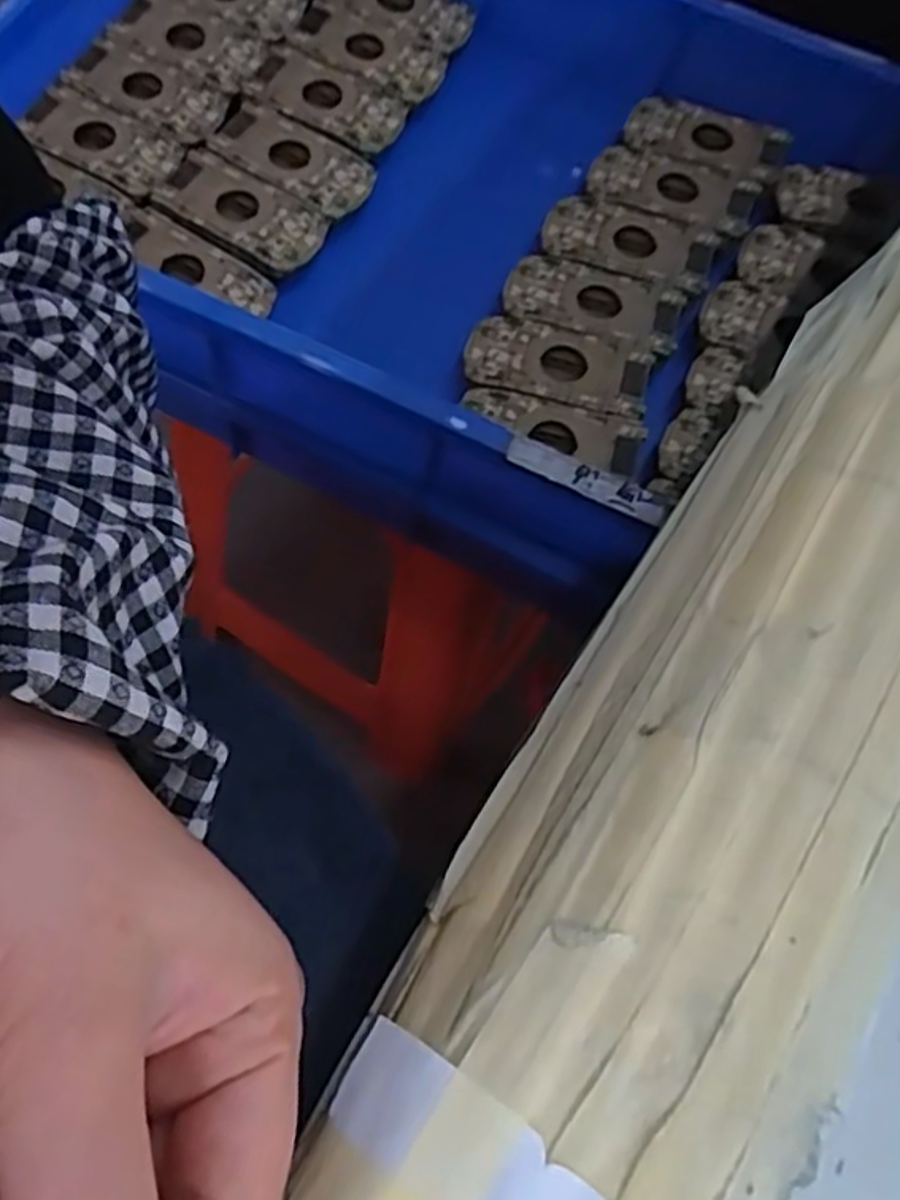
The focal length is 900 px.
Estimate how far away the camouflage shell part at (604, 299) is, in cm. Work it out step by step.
Edges: (505, 280), (680, 323)
Actual span: about 10.0 cm
Span in the image = sqrt((680 - 505)^2 + (323 - 280)^2) = 180 px
Distance = focal length * actual span / span in the image = 900 * 10.0 / 180 = 50.0 cm
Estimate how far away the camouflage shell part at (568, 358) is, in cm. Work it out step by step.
Edges: (464, 346), (646, 385)
Actual span: about 10.0 cm
Span in the image = sqrt((646 - 464)^2 + (385 - 346)^2) = 186 px
Distance = focal length * actual span / span in the image = 900 * 10.0 / 186 = 48.4 cm
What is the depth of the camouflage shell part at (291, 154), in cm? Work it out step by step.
Edges: (228, 120), (366, 199)
Actual span: about 9.5 cm
Span in the image = sqrt((366 - 228)^2 + (199 - 120)^2) = 159 px
Distance = focal length * actual span / span in the image = 900 * 9.5 / 159 = 53.8 cm
